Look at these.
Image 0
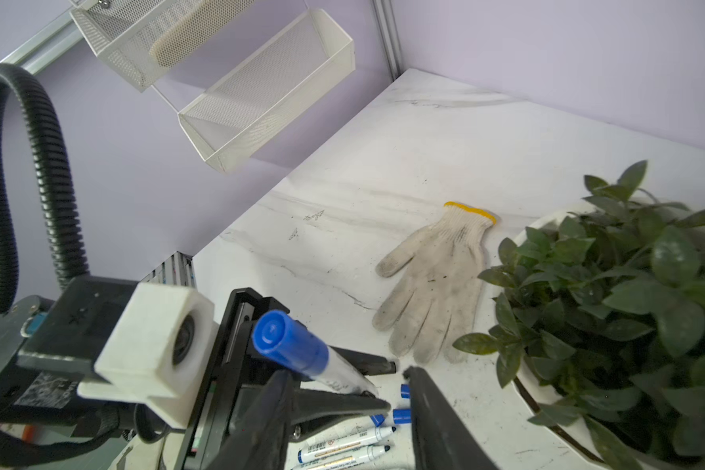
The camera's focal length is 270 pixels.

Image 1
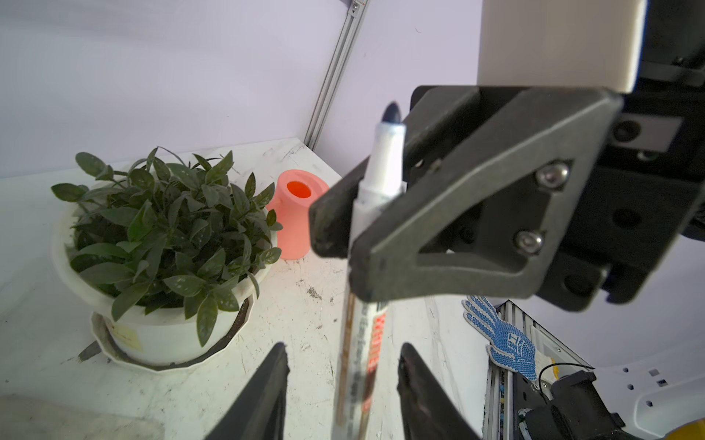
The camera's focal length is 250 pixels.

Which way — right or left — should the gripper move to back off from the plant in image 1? Right
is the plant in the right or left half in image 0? Right
